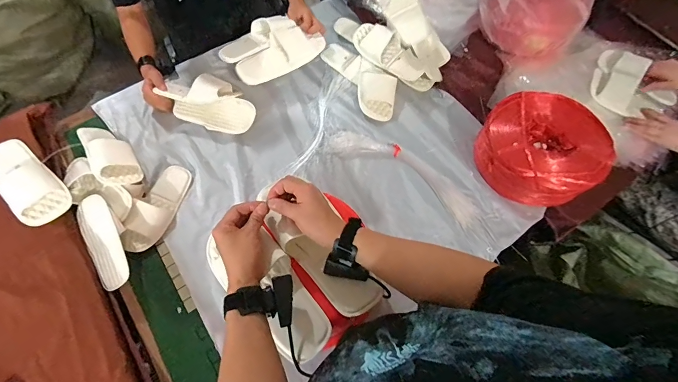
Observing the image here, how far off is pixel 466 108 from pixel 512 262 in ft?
1.52

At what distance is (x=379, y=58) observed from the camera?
1024mm

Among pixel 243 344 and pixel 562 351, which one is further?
pixel 243 344

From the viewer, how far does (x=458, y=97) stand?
105.9cm

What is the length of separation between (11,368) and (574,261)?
4.455 ft

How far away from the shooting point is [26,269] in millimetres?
732

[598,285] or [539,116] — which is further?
[598,285]

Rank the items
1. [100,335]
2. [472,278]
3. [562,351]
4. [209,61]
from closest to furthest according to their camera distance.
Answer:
1. [562,351]
2. [472,278]
3. [100,335]
4. [209,61]

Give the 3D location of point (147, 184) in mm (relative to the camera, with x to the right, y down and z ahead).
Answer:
(-489, -17, 909)

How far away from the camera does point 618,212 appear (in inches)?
42.54

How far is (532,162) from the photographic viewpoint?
2.672 ft

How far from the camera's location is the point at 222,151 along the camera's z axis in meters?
0.97

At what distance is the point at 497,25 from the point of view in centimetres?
103.5

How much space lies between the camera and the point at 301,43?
1.02 meters

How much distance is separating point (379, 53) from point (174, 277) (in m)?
0.80

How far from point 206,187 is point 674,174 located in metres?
1.18

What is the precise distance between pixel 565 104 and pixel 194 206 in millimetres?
936

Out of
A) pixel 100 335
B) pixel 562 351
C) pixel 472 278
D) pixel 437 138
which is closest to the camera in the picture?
pixel 562 351

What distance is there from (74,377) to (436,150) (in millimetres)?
949

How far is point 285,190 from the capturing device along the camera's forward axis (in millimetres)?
543

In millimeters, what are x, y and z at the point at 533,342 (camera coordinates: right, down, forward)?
(146, 114, 268)

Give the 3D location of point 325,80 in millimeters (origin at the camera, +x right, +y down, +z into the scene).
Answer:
(-42, -336, 1081)

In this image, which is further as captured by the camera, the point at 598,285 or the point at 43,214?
the point at 598,285
